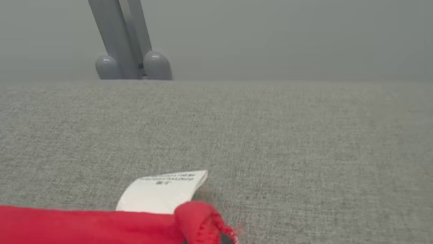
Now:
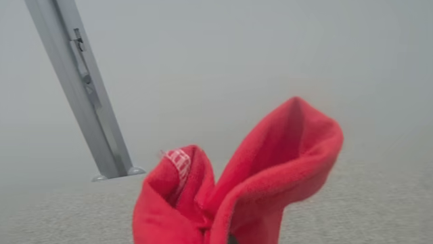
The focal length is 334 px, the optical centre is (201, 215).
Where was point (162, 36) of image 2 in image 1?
out of view
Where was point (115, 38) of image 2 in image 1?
out of view
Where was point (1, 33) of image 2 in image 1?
out of view
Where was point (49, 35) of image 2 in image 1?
out of view
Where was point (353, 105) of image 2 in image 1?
out of view
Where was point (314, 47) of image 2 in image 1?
out of view
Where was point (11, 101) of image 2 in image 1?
out of view
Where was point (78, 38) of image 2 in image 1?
out of view
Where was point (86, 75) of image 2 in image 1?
out of view
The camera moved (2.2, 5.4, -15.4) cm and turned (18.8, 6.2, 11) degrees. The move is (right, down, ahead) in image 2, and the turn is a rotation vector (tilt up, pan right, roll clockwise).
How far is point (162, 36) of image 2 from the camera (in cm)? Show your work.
In image 1: out of view, so can't triangulate
Estimated depth ~ 53.9 cm
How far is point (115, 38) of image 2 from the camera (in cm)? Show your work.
In image 1: out of view, so can't triangulate
Estimated depth ~ 54.6 cm
